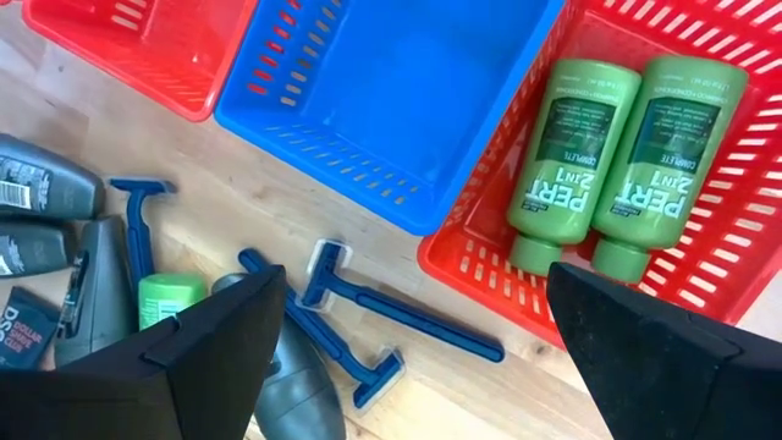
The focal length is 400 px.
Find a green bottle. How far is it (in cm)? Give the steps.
Pixel: (593, 86)
Endpoints: (528, 270), (601, 63)
Span in the image = √((601 − 528)² + (270 − 63)²) = 219 px
Actual span ≈ 9.5 cm
Depth = focal length × actual span / span in the image = 400 × 9.5 / 219 = 17.4 cm
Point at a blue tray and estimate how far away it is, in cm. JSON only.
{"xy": [373, 83], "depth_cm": 21.2}
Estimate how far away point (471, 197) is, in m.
0.20
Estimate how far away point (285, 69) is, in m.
0.20
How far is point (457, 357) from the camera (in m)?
0.23
